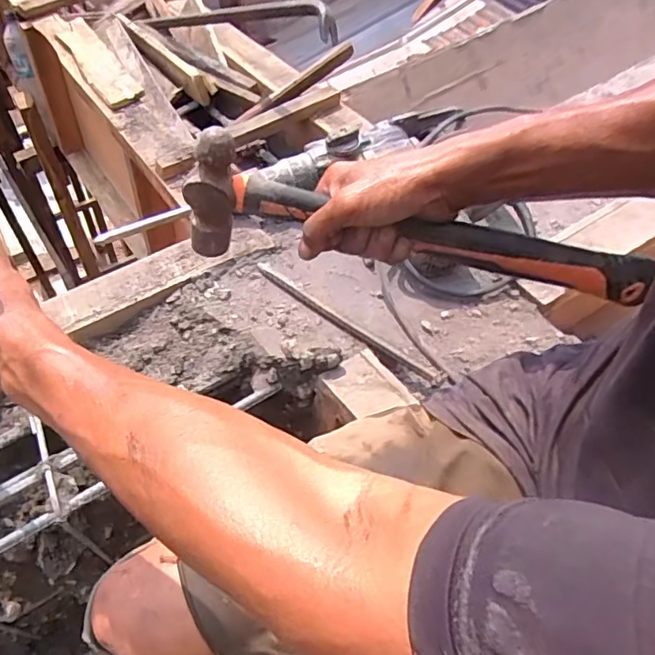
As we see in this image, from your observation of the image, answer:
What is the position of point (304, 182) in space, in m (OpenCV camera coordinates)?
(-0.037, -0.195, 0.740)

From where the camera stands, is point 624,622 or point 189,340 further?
point 189,340

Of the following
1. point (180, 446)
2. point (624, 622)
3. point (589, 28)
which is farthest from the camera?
point (589, 28)

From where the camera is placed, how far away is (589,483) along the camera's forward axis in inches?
13.34

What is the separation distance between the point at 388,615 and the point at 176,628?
0.299 m

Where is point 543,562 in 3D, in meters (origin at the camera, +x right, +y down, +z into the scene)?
(0.053, 0.060, 0.152)

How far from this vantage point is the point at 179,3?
3.520ft

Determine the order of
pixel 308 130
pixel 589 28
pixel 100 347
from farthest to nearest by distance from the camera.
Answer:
1. pixel 589 28
2. pixel 308 130
3. pixel 100 347

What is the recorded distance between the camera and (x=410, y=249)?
45.6cm

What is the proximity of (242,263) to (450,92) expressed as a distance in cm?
69.9

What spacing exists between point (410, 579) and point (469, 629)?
0.022m

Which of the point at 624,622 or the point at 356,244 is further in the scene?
the point at 356,244

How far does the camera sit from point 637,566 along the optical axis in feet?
0.468

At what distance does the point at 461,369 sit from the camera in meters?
0.644

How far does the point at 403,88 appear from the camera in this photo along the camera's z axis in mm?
1091

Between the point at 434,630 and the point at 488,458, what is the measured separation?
0.264 meters

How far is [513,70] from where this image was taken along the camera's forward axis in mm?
1240

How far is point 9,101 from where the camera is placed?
1749 mm

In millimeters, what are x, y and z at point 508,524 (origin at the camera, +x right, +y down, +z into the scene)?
(49, 56, 166)

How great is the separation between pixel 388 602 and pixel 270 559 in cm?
4.4

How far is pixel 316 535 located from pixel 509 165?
317mm

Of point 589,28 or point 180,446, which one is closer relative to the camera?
point 180,446

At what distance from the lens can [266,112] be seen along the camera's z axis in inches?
33.68
